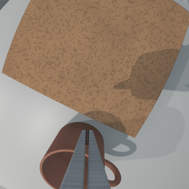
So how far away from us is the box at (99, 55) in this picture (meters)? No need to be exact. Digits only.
0.18
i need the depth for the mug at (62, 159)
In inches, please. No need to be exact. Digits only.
9
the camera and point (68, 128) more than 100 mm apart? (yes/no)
yes
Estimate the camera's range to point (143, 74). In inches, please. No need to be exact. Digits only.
7
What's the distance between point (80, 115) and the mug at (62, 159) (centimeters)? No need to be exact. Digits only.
8
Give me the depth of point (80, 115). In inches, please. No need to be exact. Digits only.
9
